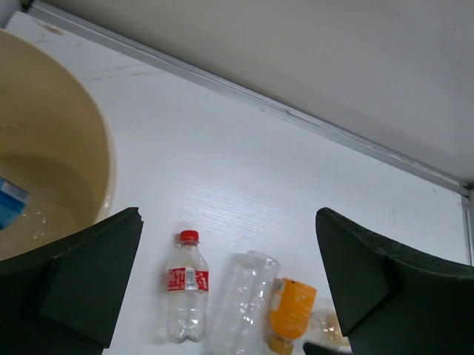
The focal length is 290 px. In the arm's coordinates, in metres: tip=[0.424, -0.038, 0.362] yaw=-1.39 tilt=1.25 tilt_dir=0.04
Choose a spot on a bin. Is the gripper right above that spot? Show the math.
Bin: pixel (104, 148)
Going straight down, the gripper lands at: (149, 257)
Gap right in the picture: about -0.071 m
Gap up in the picture: about 0.073 m
Picture right, in the arm's axes = (cos(yaw), sin(yaw)) = (cos(-1.39), sin(-1.39)) = (0.180, -0.984)
Picture up, in the arm's axes = (-sin(yaw), cos(yaw)) = (0.984, 0.180)
Move = gap right * picture right + gap up * picture up = -0.071 * (0.180, -0.984) + 0.073 * (0.984, 0.180) = (0.059, 0.083) m
Target = tip + move = (0.424, -0.038) + (0.059, 0.083) = (0.483, 0.045) m
Length of the move = sqrt(0.059^2 + 0.083^2) = 0.102 m
Lined up (within 0.02 m)? 0.102 >= 0.02, so no
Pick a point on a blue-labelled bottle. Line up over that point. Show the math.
Blue-labelled bottle: pixel (7, 203)
Going straight down, the gripper lands at: (149, 257)
Gap right in the picture: about -0.164 m
Gap up in the picture: about 0.044 m
Picture right, in the arm's axes = (cos(yaw), sin(yaw)) = (cos(-1.39), sin(-1.39)) = (0.180, -0.984)
Picture up, in the arm's axes = (-sin(yaw), cos(yaw)) = (0.984, 0.180)
Move = gap right * picture right + gap up * picture up = -0.164 * (0.180, -0.984) + 0.044 * (0.984, 0.180) = (0.014, 0.169) m
Target = tip + move = (0.424, -0.038) + (0.014, 0.169) = (0.438, 0.131) m
Length of the move = sqrt(0.014^2 + 0.169^2) = 0.170 m
Lined up to begin with (within 0.02 m)? 0.170 >= 0.02, so no
